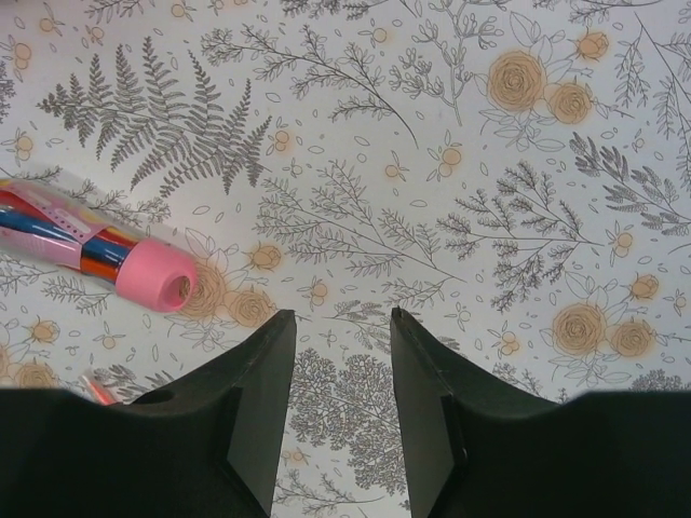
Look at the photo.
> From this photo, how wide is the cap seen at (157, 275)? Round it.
5 centimeters
